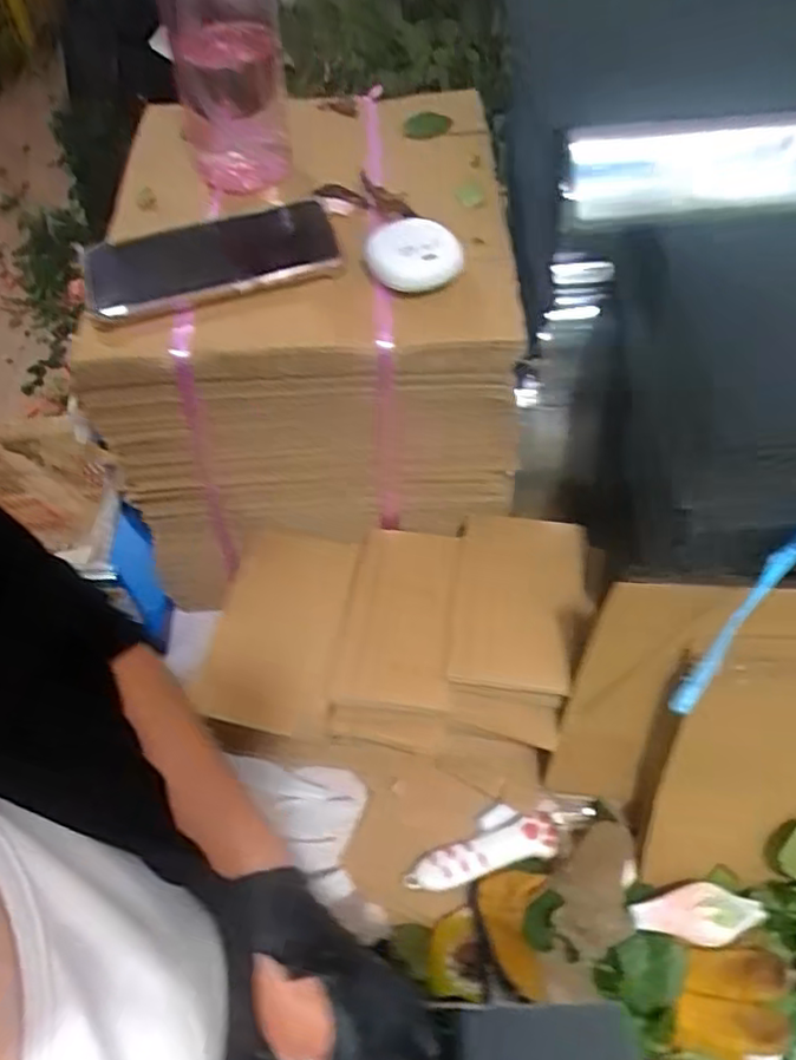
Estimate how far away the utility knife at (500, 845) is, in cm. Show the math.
Edges: (405, 875), (596, 815)
True size parallel to the image plane ≈ 14.5 cm
Size in the image = √((596 − 405)² + (875 − 815)²) = 200 px
Focal length ≈ 760 px
Distance from the camera = focal length × true size / size in the image = 760 × 14.5 / 200 = 55.1 cm
